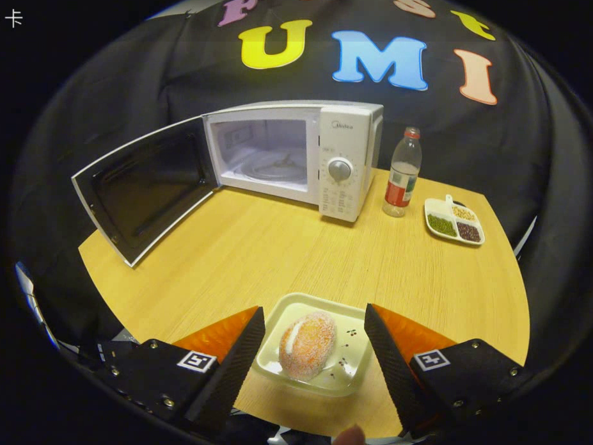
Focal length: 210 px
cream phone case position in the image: Not in the image.
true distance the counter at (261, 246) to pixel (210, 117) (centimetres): 37.0
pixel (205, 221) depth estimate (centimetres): 44.9
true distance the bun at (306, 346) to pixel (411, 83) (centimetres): 83.5
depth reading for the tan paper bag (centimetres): Not in view.
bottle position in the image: (403, 173)
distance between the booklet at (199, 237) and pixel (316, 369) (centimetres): Not in view.
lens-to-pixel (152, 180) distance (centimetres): 35.8
